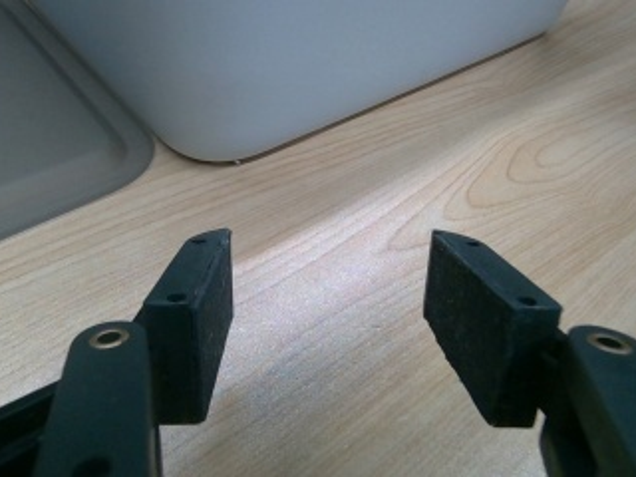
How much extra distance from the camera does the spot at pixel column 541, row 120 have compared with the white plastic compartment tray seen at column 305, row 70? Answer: 2.8 inches more distance.
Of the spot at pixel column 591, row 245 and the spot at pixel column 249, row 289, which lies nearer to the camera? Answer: The spot at pixel column 249, row 289.
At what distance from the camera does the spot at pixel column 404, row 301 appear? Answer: The camera is 5.7 inches from the spot at pixel column 404, row 301.
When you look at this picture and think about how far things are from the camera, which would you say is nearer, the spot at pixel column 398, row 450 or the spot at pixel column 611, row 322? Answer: That's the spot at pixel column 398, row 450.
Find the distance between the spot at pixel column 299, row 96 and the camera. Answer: That's 6.7 inches.
